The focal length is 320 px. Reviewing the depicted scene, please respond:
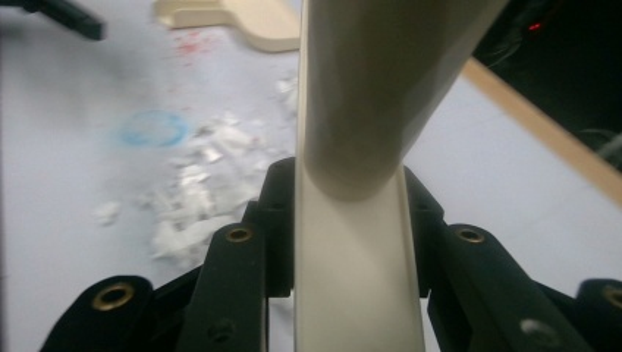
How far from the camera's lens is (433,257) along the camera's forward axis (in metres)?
0.077

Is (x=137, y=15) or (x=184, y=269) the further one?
(x=137, y=15)

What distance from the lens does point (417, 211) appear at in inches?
3.30

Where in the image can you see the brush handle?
(367, 96)

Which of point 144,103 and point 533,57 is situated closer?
point 144,103

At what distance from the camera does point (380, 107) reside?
63mm

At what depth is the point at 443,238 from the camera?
7.2 cm

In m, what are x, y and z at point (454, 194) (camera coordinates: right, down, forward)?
(0.133, 0.017, 0.295)

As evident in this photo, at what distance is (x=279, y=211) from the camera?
8.2 cm

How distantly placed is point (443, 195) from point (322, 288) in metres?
0.250

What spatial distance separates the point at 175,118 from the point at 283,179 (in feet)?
0.747

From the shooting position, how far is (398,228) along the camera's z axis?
7.9 cm

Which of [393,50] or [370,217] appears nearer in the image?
[393,50]

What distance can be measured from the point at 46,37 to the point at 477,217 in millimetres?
449

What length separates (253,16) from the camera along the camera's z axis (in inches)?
16.61

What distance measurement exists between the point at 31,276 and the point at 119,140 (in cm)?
11.4

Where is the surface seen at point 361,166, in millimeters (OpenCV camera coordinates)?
(13, -2, 79)

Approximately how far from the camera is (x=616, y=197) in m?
0.363
